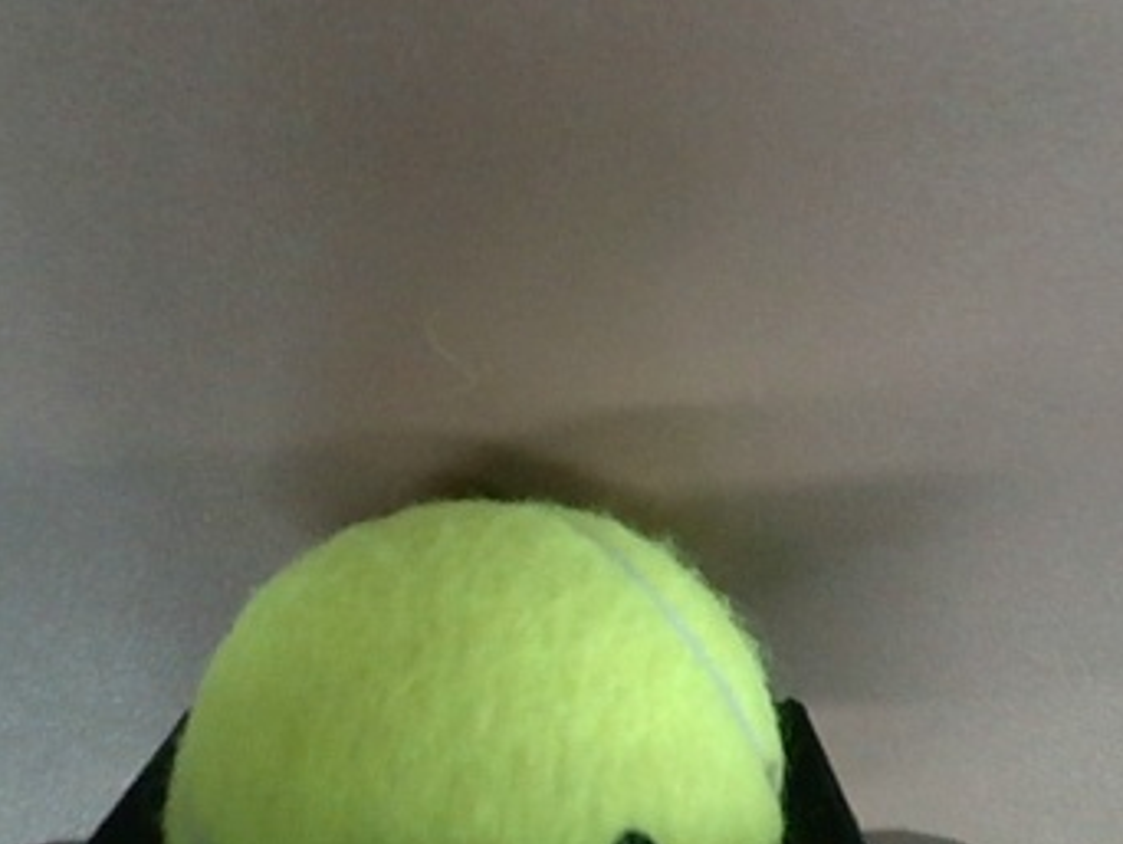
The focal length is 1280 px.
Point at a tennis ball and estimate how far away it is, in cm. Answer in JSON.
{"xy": [474, 812], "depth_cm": 10.9}
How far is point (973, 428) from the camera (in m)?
0.14
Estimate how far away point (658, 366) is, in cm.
14.2
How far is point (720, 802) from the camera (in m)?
0.12
